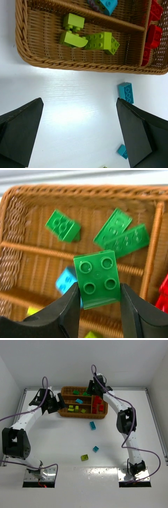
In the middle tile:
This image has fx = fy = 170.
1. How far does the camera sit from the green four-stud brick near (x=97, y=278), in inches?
5.4 in
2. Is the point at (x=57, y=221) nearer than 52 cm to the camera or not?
Yes
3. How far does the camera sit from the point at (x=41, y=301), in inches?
11.6 in
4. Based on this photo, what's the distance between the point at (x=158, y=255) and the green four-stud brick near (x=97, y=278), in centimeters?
14.4 cm
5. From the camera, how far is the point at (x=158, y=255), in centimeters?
23.9 cm
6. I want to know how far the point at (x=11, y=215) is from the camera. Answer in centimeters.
32.8 cm
